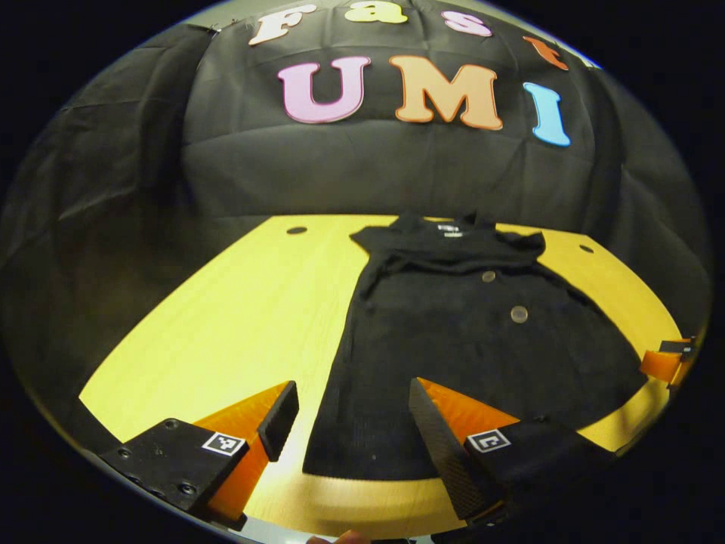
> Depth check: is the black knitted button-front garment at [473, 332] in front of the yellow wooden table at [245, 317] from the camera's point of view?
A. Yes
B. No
A
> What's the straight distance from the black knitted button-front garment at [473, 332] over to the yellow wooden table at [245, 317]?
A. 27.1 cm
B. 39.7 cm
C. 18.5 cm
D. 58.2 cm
A
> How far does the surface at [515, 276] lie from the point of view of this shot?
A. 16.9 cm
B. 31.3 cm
B
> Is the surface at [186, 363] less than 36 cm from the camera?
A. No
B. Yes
B
